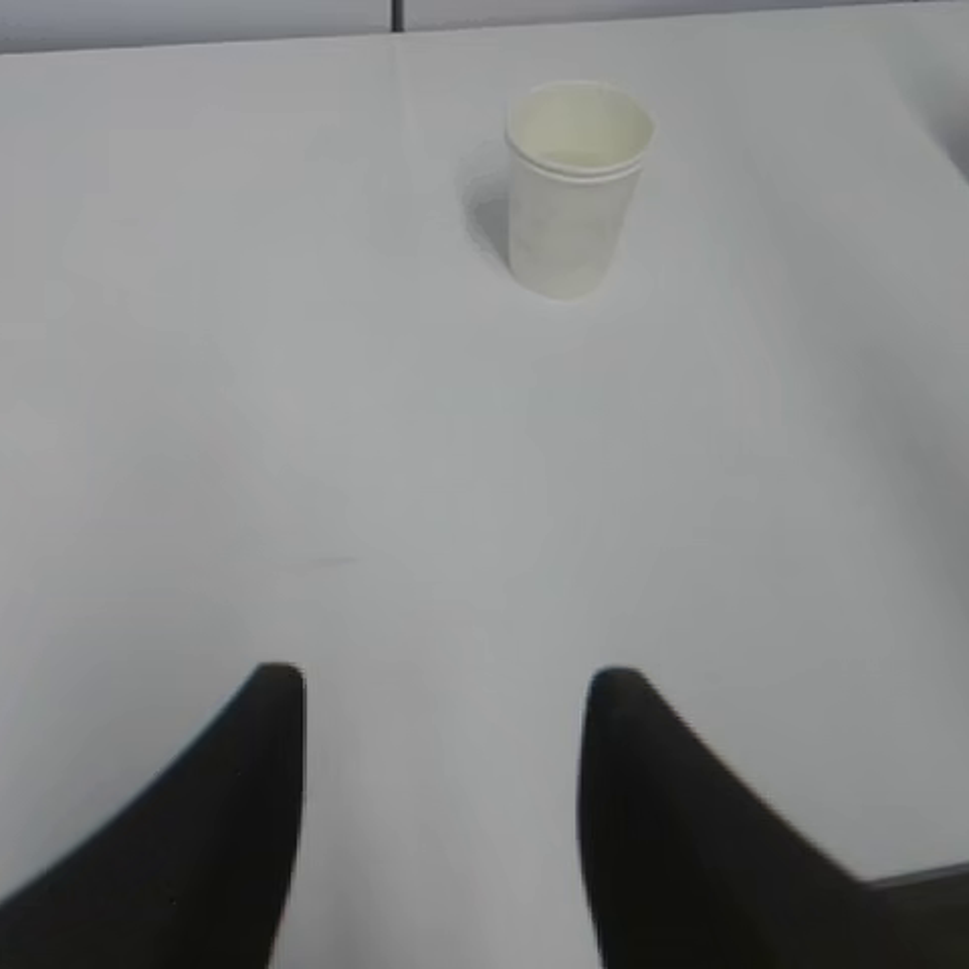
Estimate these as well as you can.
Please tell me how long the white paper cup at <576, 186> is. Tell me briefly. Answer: Somewhere around 4.0 inches.
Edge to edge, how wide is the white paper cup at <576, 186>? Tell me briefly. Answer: roughly 2.2 inches
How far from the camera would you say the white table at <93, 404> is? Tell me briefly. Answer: Roughly 18.0 inches from the viewpoint.
